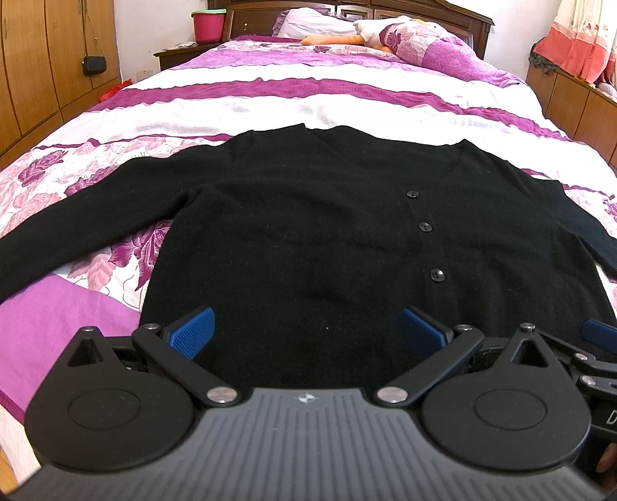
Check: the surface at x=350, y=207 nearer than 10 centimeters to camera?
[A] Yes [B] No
[B] No
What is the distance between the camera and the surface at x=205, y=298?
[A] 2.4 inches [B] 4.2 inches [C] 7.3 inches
[C] 7.3 inches
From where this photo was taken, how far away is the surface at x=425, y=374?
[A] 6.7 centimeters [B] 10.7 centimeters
[A] 6.7 centimeters
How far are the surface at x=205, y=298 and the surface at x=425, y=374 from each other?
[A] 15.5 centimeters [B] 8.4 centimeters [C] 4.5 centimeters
[A] 15.5 centimeters
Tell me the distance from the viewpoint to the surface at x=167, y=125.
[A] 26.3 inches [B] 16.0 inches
[B] 16.0 inches
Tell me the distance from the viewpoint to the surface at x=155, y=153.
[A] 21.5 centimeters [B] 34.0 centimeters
[B] 34.0 centimeters
